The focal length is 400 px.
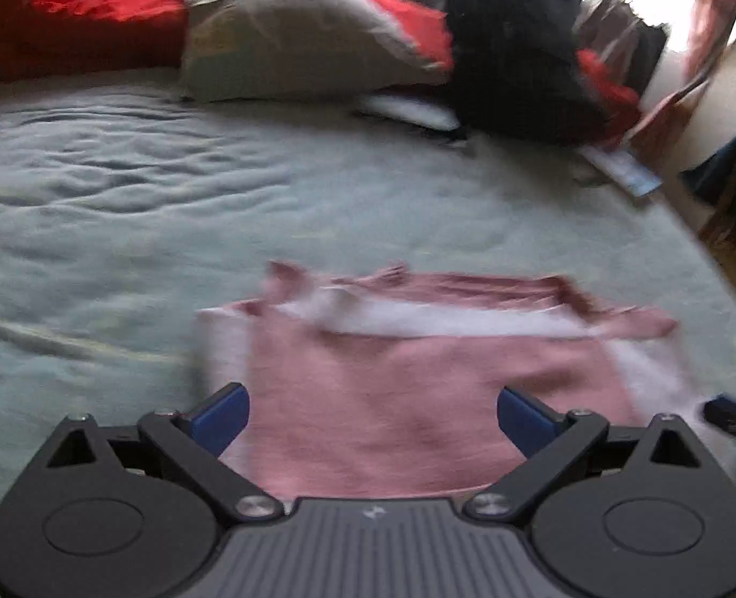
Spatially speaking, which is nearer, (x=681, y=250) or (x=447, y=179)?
(x=447, y=179)

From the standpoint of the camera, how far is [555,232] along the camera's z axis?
0.491 metres

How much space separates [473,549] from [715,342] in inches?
26.32

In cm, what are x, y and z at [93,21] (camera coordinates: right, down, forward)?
(-51.5, -51.1, 47.4)

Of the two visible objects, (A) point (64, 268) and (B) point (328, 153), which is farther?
(B) point (328, 153)

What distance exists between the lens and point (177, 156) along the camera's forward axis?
40.1 cm

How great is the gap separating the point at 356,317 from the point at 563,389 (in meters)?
0.170

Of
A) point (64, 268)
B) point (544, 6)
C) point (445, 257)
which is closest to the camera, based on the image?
point (64, 268)

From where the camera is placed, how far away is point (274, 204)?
38.2cm

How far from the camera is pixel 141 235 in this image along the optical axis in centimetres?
30.4

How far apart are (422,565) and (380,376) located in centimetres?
21.1

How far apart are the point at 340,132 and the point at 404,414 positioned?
43.0 centimetres

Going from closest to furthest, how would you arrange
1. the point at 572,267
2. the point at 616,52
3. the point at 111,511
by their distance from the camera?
the point at 111,511 < the point at 572,267 < the point at 616,52

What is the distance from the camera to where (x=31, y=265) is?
245 mm

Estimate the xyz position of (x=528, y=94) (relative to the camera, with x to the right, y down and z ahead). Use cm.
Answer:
(27.7, -35.3, 59.1)

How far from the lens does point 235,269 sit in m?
0.309

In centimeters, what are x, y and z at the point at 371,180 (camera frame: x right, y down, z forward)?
(0.4, -13.9, 46.0)

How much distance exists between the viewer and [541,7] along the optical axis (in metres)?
0.623

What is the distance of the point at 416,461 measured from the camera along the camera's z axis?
0.719ft

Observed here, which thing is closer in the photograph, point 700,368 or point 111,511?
point 111,511

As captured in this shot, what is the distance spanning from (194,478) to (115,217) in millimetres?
331

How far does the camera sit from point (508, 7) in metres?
0.581

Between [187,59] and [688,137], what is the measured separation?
7.170 feet
